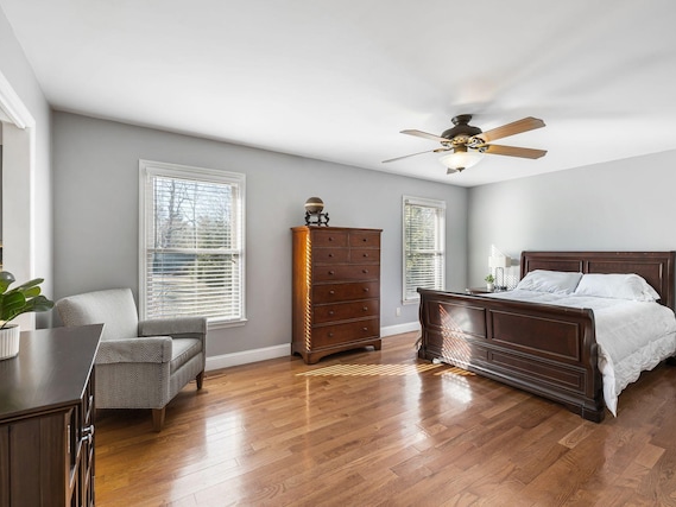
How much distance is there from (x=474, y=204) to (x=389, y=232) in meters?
2.00

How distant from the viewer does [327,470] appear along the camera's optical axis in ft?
6.40

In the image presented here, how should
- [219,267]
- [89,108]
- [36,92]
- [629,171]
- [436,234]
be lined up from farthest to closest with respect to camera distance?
[436,234] > [629,171] > [219,267] > [89,108] > [36,92]

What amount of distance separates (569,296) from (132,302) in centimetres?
484

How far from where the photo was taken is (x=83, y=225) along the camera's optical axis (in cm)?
290

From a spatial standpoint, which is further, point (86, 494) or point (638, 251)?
point (638, 251)

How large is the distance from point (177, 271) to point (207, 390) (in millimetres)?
1192

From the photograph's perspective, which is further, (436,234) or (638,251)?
(436,234)

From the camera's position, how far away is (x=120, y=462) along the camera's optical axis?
1.99m

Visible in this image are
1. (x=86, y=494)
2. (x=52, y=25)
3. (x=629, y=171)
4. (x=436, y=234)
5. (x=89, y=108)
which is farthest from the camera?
(x=436, y=234)

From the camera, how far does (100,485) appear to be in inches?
70.7

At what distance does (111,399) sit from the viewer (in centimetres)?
233

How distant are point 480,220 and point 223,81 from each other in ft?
16.0

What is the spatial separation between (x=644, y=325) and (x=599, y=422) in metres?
1.34

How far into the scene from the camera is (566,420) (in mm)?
2562

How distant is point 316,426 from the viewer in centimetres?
243

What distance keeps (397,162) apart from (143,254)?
3.15 metres

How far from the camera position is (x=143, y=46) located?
195 cm

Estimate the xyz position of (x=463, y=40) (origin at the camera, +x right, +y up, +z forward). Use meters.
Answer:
(0.71, 1.20, 1.91)

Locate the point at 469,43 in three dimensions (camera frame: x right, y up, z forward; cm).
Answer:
(75, 120, 193)

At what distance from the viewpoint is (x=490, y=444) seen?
7.31 feet

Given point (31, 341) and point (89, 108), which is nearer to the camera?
point (31, 341)

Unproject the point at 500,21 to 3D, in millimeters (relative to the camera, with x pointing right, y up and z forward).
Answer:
(837, 1196, 1744)
